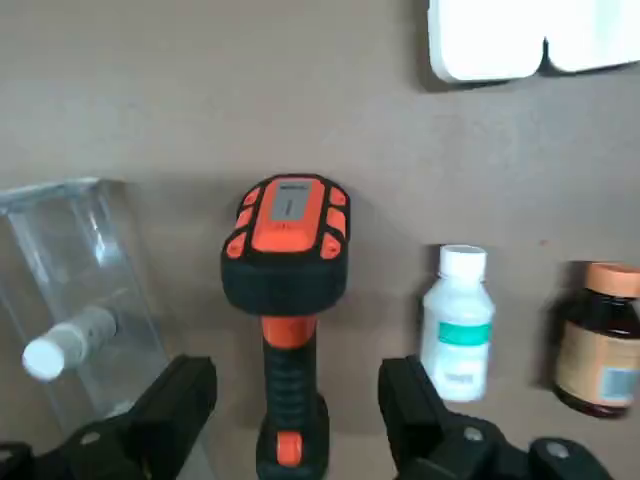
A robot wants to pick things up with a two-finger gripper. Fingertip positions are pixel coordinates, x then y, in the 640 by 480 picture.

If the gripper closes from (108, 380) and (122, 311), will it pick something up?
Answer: No

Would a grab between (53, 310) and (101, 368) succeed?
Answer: Yes

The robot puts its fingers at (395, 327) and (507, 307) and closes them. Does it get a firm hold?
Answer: Yes

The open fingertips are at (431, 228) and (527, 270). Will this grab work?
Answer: No

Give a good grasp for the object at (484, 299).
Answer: [[405, 312], [496, 315]]

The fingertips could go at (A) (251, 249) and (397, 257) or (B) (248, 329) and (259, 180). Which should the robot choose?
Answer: B

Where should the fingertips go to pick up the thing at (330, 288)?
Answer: [[216, 256], [360, 261]]

